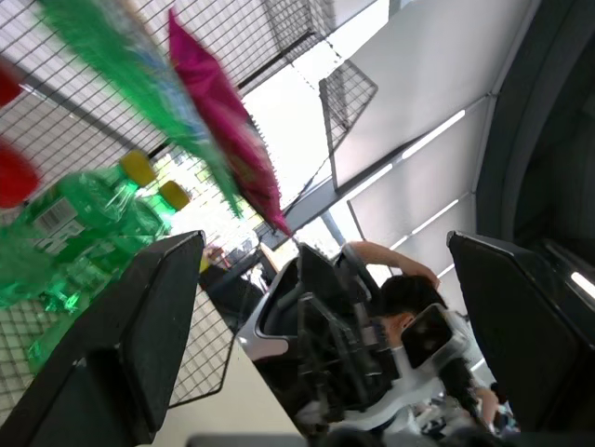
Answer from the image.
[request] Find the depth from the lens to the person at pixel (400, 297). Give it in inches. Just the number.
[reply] 10.8
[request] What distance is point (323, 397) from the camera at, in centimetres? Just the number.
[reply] 24.9
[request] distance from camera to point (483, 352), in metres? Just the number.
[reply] 0.087
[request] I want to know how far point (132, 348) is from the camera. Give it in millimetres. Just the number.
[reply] 61
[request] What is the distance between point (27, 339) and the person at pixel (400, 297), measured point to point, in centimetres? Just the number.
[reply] 30.0
